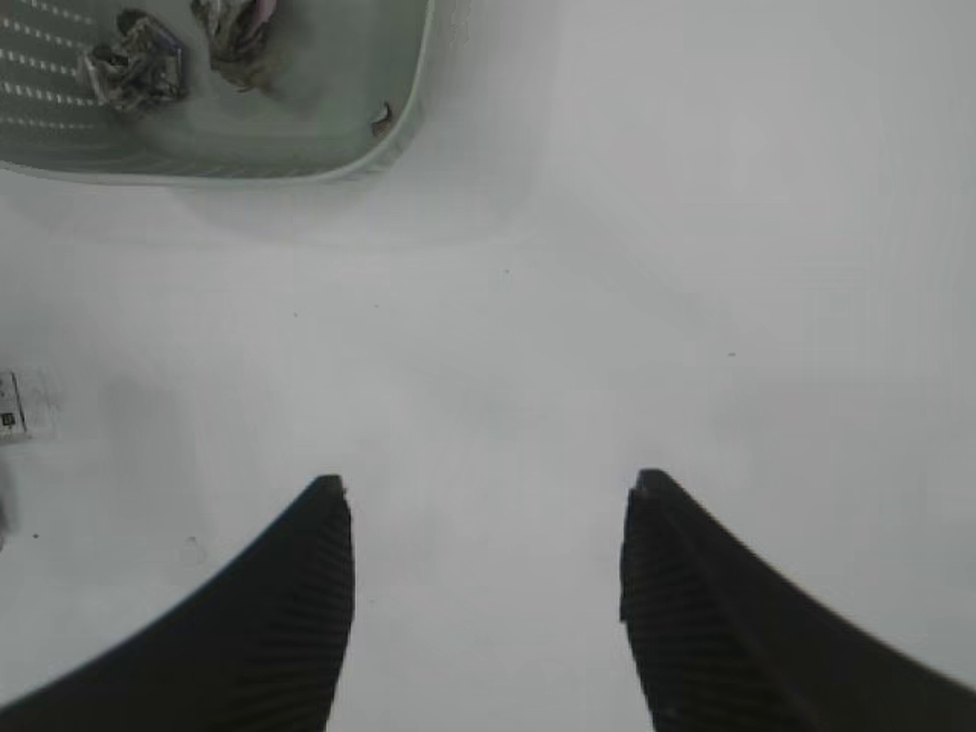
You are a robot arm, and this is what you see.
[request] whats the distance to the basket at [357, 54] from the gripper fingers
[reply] The basket at [357, 54] is 234mm away.
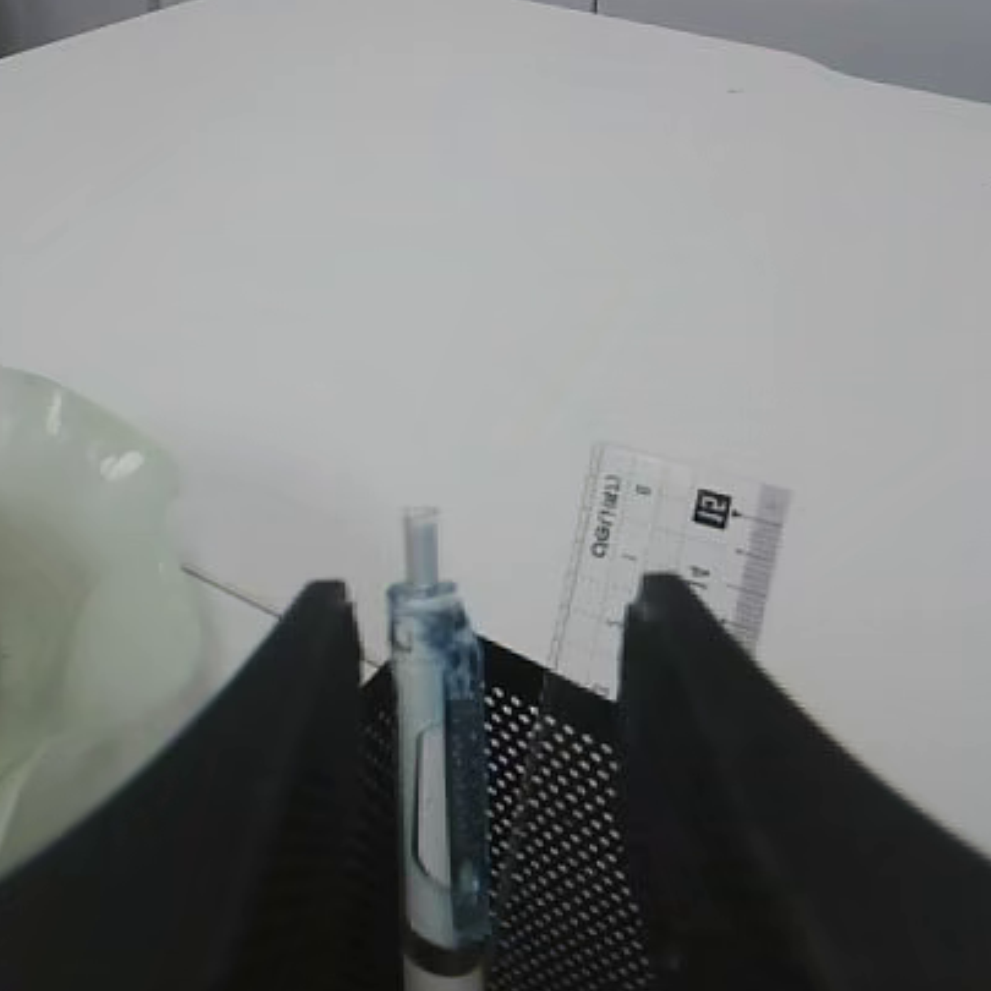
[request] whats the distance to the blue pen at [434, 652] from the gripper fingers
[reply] The blue pen at [434, 652] is 55mm away.
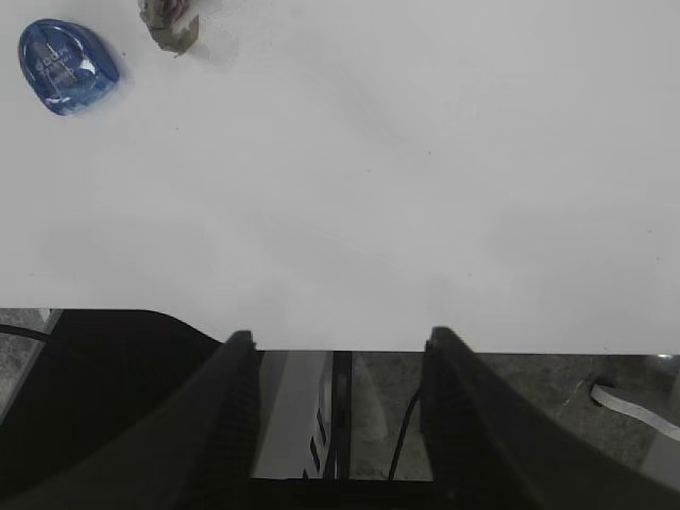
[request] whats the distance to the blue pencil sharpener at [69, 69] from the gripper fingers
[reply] The blue pencil sharpener at [69, 69] is 202mm away.
